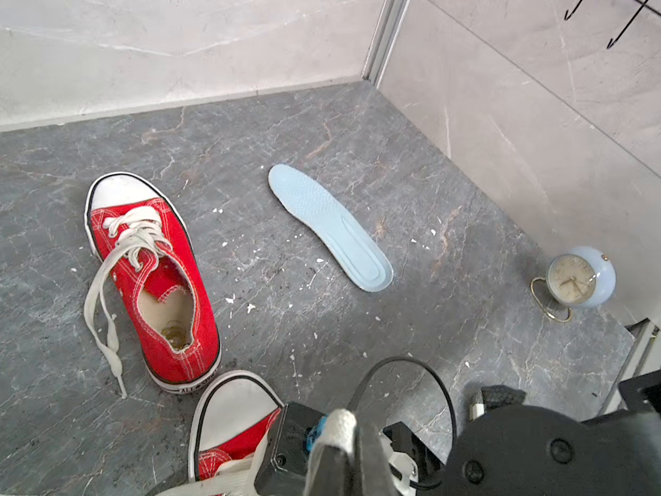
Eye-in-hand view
Distance from the fingertips to the shoe located at <131, 218>: 36 cm.
